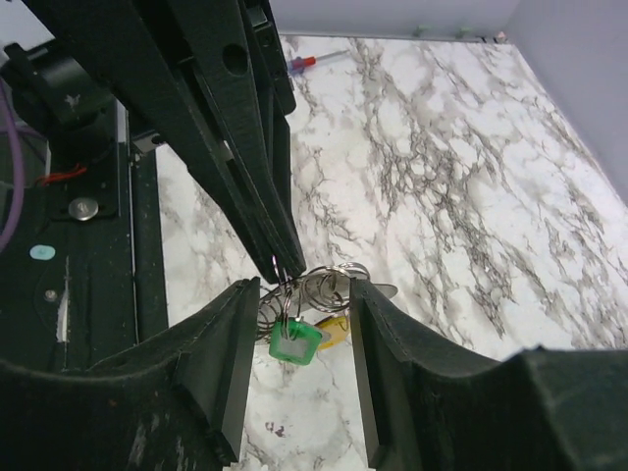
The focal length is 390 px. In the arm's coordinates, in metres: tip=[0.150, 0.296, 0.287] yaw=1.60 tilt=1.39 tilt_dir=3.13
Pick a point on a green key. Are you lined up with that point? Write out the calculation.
Green key: pixel (294, 343)
Going straight down, the gripper lands at: (296, 298)
Offset right in the picture ≈ 0.002 m
Offset up in the picture ≈ -0.015 m
Picture right, in the arm's axes = (cos(yaw), sin(yaw)) = (cos(1.60), sin(1.60)) = (-0.029, 1.000)
Picture up, in the arm's axes = (-sin(yaw), cos(yaw)) = (-1.000, -0.029)
Move = offset right · picture right + offset up · picture up = 0.002 · (-0.029, 1.000) + (-0.015) · (-1.000, -0.029) = (0.015, 0.002) m
New position = tip + move = (0.150, 0.296) + (0.015, 0.002) = (0.165, 0.298) m
Length of the move = √(0.015² + 0.002²) = 0.015 m
Lined up (within 0.02 m)? 0.015 < 0.02, so yes
